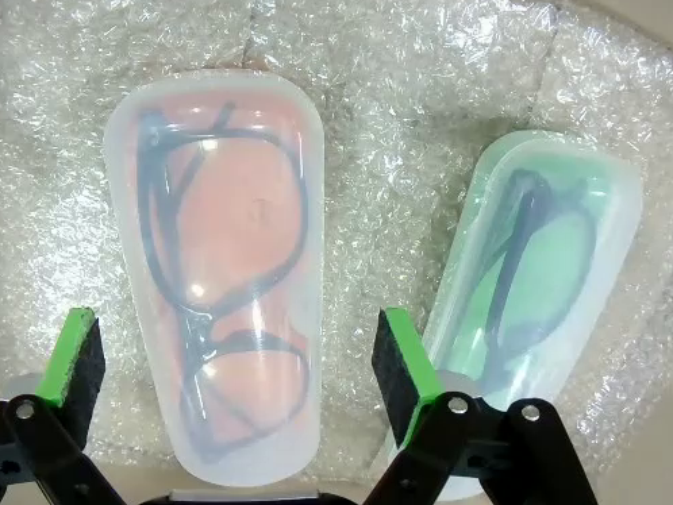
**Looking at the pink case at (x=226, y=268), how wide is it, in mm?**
69 millimeters

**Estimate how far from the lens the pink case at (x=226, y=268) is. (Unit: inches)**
6.4 inches

